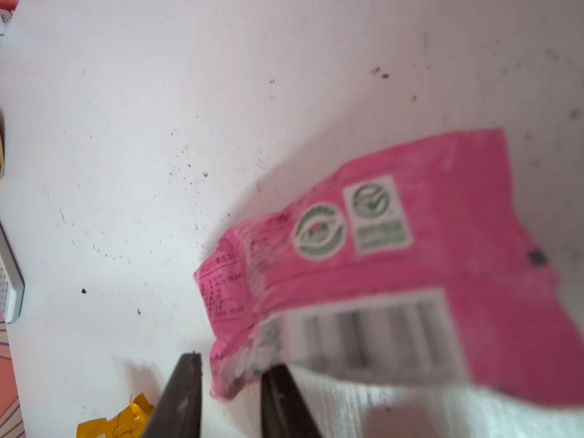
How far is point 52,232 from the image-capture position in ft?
0.849

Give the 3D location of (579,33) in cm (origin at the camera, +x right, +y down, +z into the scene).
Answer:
(7.0, -4.4, 8.5)

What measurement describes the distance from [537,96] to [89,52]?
0.836 feet

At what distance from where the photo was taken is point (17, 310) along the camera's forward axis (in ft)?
1.111

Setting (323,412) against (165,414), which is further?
(323,412)

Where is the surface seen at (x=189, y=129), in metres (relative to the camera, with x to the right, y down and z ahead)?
(-0.057, -0.046, 0.151)

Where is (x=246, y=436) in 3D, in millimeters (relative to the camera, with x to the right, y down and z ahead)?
(-26, 110, 160)

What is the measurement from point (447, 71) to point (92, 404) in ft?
1.153

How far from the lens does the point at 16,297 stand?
321mm

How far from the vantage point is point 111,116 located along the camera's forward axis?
0.609 ft

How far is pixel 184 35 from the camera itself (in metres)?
0.144

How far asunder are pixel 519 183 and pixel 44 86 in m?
0.346

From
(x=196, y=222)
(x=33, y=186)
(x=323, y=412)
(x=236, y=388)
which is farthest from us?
(x=33, y=186)

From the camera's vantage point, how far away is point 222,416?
0.548ft

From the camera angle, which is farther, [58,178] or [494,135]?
[58,178]

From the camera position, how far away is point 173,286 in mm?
173

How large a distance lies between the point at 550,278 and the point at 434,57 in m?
0.067

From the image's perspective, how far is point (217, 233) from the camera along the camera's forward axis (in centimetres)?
15.1

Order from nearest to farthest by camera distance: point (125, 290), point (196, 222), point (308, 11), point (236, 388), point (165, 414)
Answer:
1. point (165, 414)
2. point (236, 388)
3. point (308, 11)
4. point (196, 222)
5. point (125, 290)

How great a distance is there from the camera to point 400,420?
0.394ft

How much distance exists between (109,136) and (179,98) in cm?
8.1

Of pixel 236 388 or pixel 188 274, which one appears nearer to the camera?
pixel 236 388

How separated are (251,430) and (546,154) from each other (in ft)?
0.539
